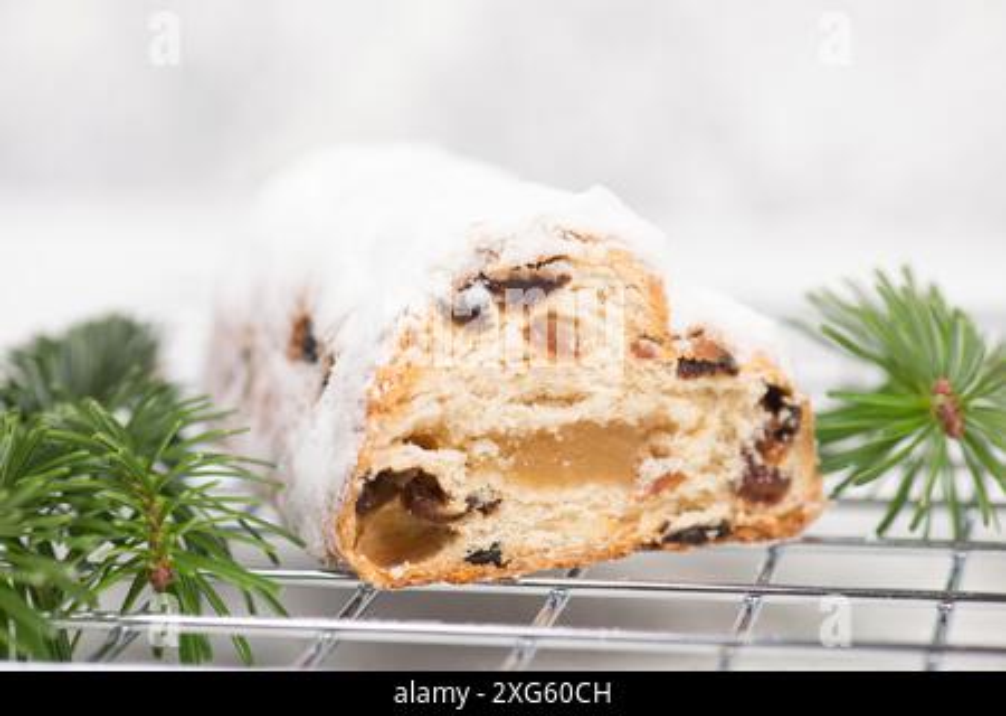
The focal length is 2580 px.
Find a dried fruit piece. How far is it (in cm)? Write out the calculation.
Position in the image: (407, 493)
Endpoints: (363, 488), (466, 511)
Size in the image = √((466 - 363)² + (511 - 488)²) = 106 px
Actual size ≈ 2.0 cm
Distance from the camera = focal length · actual size / size in the image = 2580 · 2.0 / 106 = 48.7 cm
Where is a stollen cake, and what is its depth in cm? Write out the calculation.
Position in the image: (499, 374)
Endpoints: (222, 294), (817, 473)
Size in the image = √((817 - 222)² + (473 - 294)²) = 621 px
Actual size ≈ 12.0 cm
Distance from the camera = focal length · actual size / size in the image = 2580 · 12.0 / 621 = 49.9 cm
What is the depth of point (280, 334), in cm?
55.1
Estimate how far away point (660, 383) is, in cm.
50.1
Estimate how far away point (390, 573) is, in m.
0.49
